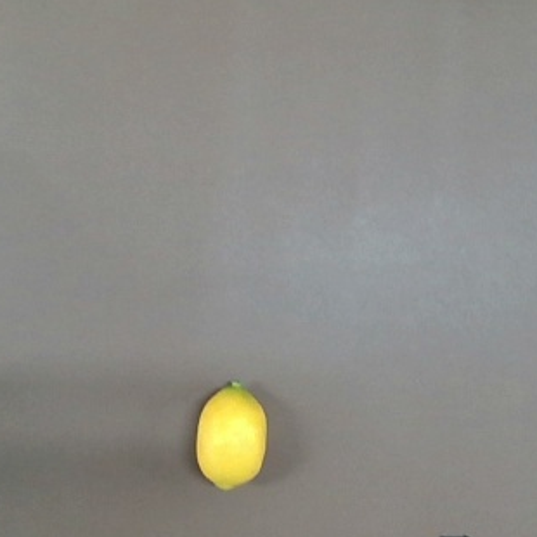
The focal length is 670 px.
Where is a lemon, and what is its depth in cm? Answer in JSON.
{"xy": [232, 437], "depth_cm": 56.0}
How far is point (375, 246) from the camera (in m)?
0.621
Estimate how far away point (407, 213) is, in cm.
62.2
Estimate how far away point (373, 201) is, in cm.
62.2
